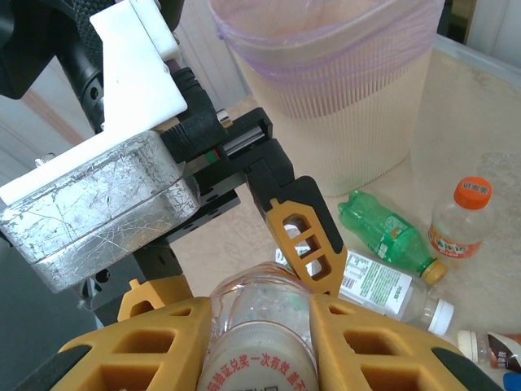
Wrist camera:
- Would you mind estimating how wide the green soda bottle at (x=395, y=240) is? I need it in millimeters. Answer in JSON.
- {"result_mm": 58}
- How long does the green soda bottle at (x=395, y=240) measure from end to end? I need it in millimeters. Answer in JSON.
- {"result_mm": 154}
- the orange cap at (x=473, y=193) vs the green soda bottle at (x=395, y=240), which is further away
Answer in JSON.
- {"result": "green soda bottle"}
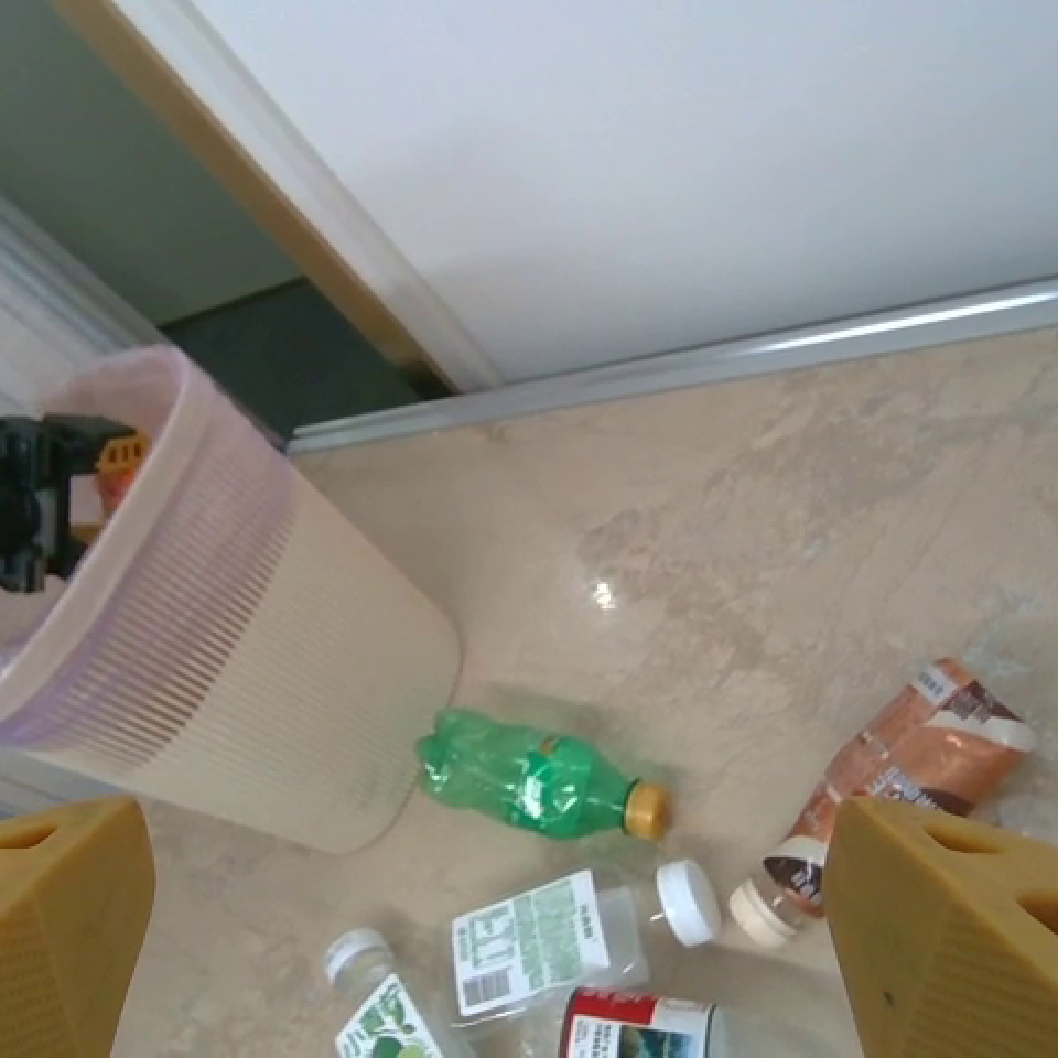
- Would you mind estimating how wide the green bottle at (x=547, y=783) is? I need it in millimeters. Answer in JSON.
- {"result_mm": 57}
- How long does the green bottle at (x=547, y=783) measure from end to end? I need it in millimeters. Answer in JSON.
- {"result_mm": 166}
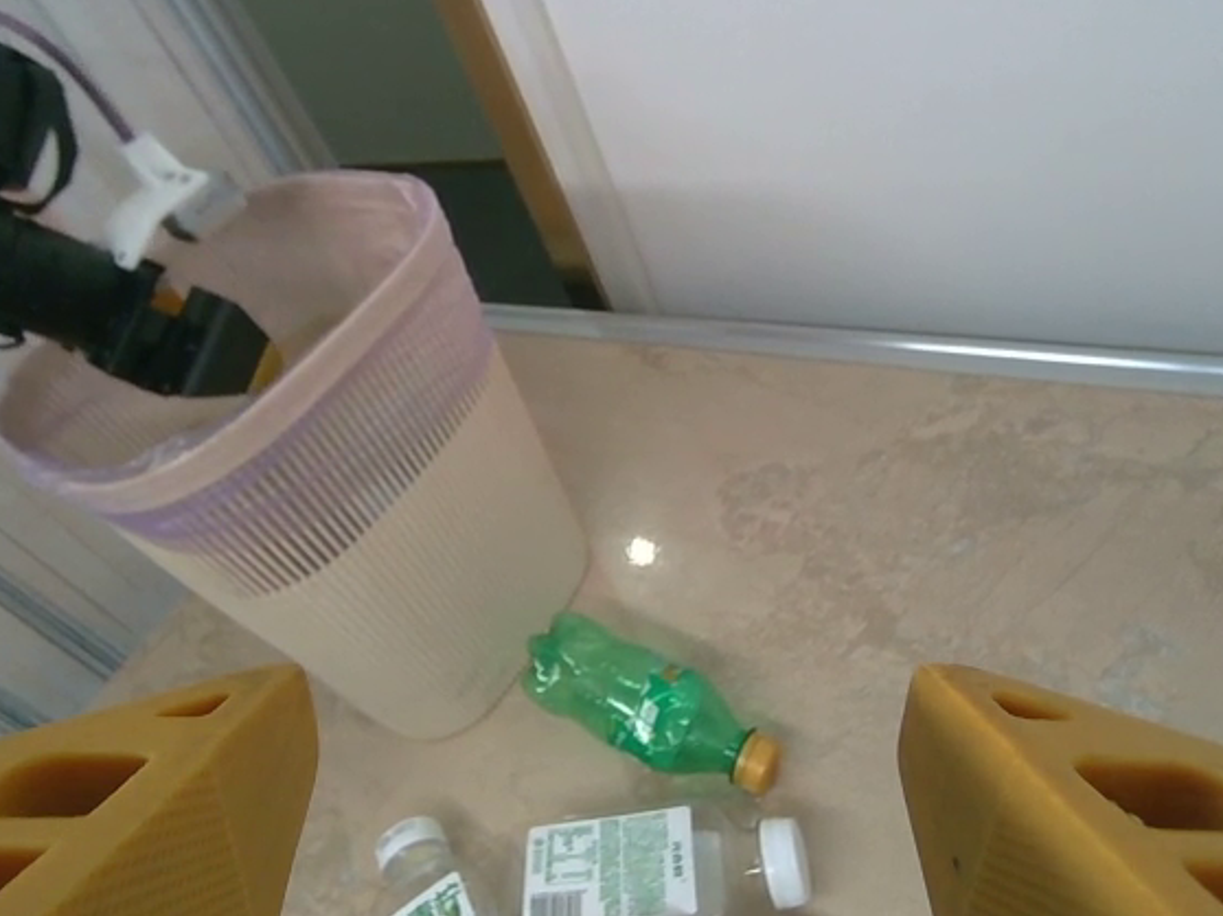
- Would you mind estimating how wide the bottle at (x=647, y=706) is? I need it in millimeters. Answer in JSON.
- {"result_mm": 53}
- How long does the bottle at (x=647, y=706) measure from end to end? I need it in millimeters. Answer in JSON.
- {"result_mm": 163}
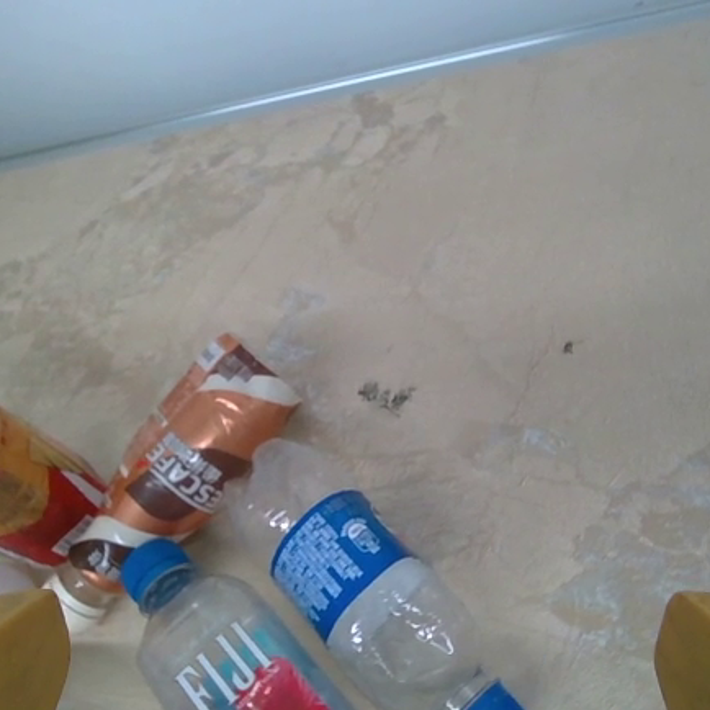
- Would you mind estimating how wide the blue label at (x=339, y=547) is? I need it in millimeters. Answer in JSON.
- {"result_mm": 49}
